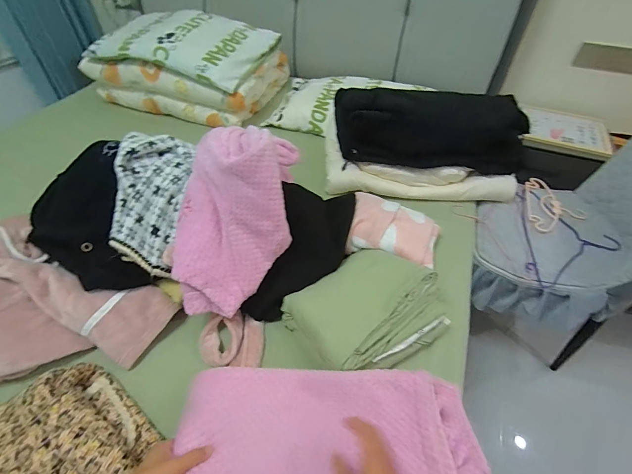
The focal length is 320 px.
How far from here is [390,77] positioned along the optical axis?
1.376 metres

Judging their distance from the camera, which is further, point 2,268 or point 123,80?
point 123,80

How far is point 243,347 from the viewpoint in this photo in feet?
2.037

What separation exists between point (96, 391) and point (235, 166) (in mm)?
461

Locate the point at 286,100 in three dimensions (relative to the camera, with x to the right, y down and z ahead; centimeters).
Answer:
(-12.0, -56.0, 130.4)

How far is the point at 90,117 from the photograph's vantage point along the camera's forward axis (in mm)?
1360

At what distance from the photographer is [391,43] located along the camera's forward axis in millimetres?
1317

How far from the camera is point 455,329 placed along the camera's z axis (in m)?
0.676

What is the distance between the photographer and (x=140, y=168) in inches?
27.17

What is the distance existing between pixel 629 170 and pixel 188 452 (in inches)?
47.54

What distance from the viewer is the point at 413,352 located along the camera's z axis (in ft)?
2.096

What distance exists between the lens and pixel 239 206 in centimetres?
58.4

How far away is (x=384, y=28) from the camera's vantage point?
4.276ft

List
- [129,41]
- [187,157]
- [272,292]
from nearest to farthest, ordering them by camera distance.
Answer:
[272,292], [187,157], [129,41]

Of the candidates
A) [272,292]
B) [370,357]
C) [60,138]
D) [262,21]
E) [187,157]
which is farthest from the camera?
[262,21]

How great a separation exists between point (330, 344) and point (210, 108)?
1025 mm

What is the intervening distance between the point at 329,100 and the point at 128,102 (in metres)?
0.849

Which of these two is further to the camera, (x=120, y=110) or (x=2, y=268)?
(x=120, y=110)

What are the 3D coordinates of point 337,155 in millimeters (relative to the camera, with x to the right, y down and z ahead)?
(67, -253, 985)

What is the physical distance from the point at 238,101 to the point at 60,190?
664 mm

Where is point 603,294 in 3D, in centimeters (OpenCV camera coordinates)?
(67.9, 13.5, 75.3)

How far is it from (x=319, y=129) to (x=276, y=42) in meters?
0.427

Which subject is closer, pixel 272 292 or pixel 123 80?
pixel 272 292
